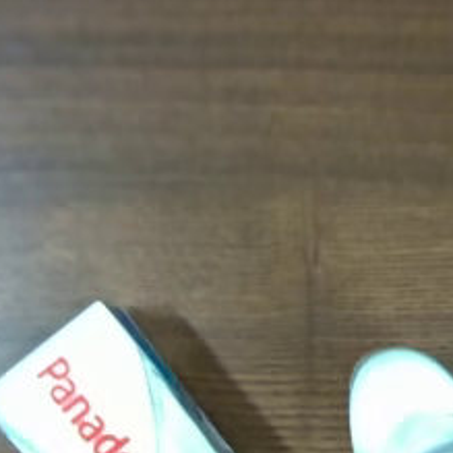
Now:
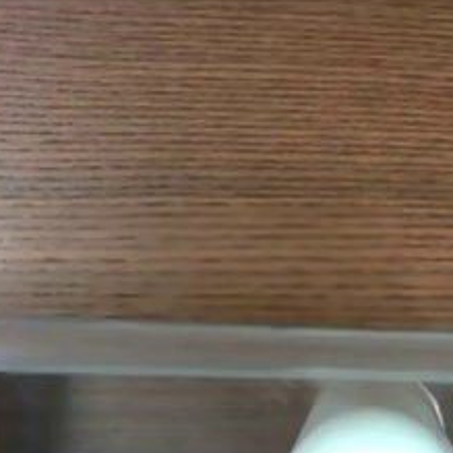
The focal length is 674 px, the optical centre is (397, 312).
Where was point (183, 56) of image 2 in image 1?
out of view
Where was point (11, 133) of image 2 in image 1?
out of view
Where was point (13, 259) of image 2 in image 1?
out of view
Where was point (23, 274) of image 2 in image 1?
out of view
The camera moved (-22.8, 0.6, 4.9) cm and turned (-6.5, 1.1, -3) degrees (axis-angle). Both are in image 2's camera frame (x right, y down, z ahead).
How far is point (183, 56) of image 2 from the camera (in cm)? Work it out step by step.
Match in image 1: out of view, so can't triangulate
Depth by eye ≈ 17.0 cm
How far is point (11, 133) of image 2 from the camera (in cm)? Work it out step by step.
Match in image 1: out of view, so can't triangulate
Depth by eye ≈ 16.6 cm
